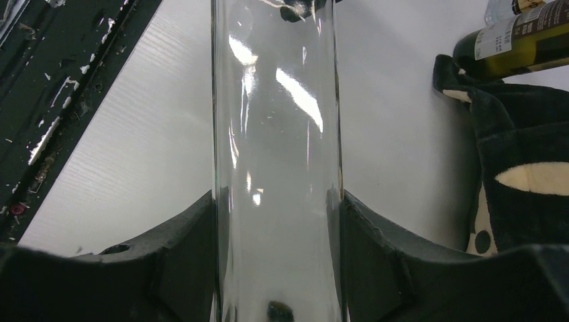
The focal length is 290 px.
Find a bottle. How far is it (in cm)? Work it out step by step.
Location: (518, 47)
Opposite edges: (509, 19), (521, 73)
Apparent span = √((521 − 509)² + (73 − 19)²) = 55 px
Actual span ≈ 7.0 cm
Distance from the camera = focal length × actual span / apparent span = 290 × 7.0 / 55 = 36.9 cm
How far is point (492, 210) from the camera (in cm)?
32.4
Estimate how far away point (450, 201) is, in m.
0.444
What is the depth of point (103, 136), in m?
0.271
